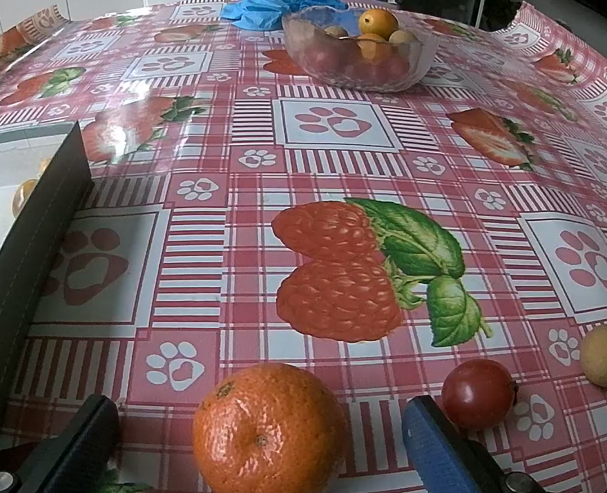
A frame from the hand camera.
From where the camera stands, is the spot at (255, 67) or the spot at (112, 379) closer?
the spot at (112, 379)
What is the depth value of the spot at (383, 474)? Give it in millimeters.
roughly 105 millimeters
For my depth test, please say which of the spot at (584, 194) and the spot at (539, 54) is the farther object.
the spot at (539, 54)
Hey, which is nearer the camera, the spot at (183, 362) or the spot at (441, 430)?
the spot at (441, 430)
